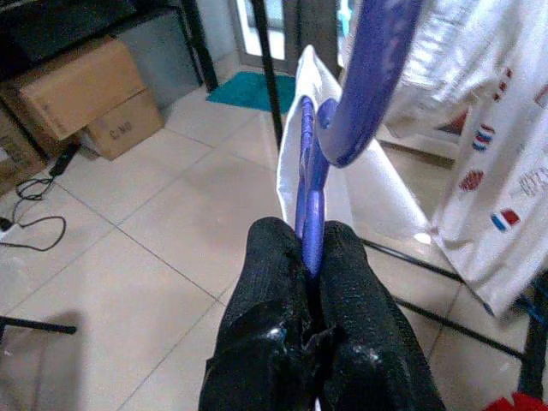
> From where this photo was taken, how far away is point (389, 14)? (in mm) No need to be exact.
59
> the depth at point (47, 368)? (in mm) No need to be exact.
918
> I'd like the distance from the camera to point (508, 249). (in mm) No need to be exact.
608
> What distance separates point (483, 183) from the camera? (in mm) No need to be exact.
616
